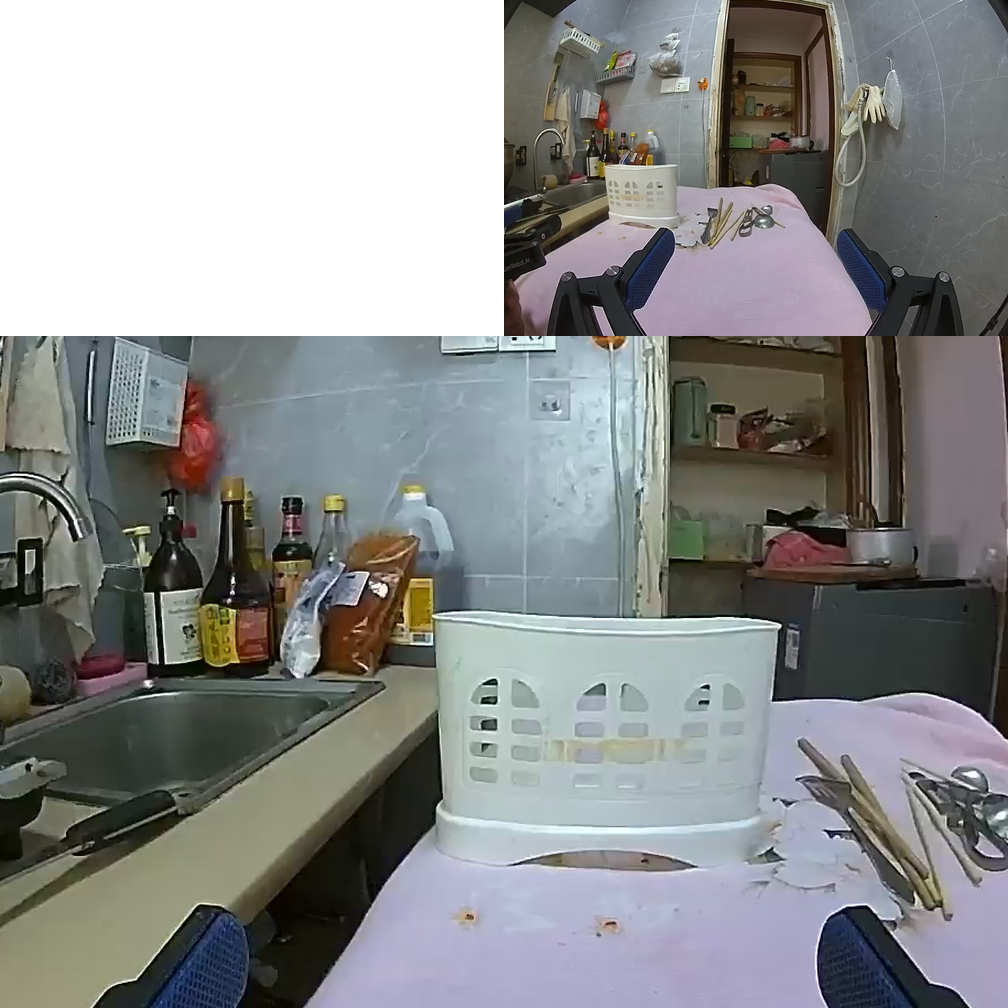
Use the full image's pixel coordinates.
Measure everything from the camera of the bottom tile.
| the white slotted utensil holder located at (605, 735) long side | 17.7 cm |
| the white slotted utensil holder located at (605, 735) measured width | 12.0 cm |
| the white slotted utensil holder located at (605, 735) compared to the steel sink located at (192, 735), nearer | the white slotted utensil holder |
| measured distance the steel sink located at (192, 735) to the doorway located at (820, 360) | 225.1 cm |
